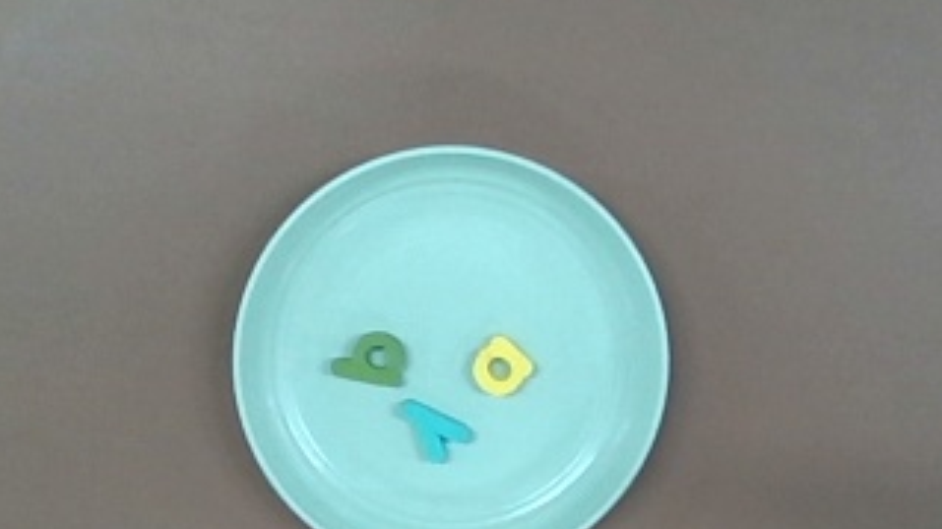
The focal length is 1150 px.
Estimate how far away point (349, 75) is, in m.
0.519
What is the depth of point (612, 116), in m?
0.521
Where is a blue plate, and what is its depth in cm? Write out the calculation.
Position in the image: (444, 450)
Endpoints: (234, 362), (665, 362)
Span in the image = 665 − 234 = 431 px
Real span ≈ 19.8 cm
Distance from the camera = focal length × real span ÷ span in the image = 1150 × 19.8 ÷ 431 = 52.8 cm
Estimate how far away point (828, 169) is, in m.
0.525
